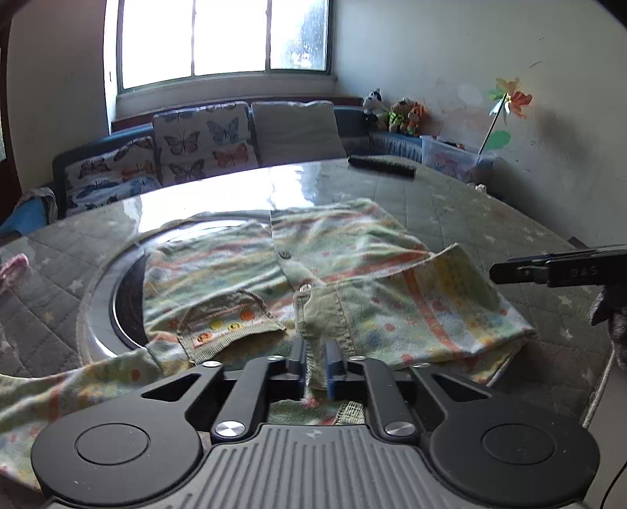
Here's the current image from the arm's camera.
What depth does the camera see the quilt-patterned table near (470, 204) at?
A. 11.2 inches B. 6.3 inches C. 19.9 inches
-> C.
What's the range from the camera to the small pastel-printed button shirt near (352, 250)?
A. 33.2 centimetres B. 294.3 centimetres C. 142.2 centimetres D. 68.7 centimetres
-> A.
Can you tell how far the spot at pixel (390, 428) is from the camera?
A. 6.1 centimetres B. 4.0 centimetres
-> A.
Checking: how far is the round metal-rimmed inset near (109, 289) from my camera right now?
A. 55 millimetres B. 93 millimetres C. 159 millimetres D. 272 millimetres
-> D.
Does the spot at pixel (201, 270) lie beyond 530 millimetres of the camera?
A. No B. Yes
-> A.
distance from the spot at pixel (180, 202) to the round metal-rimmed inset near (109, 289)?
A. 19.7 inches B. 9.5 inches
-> B.
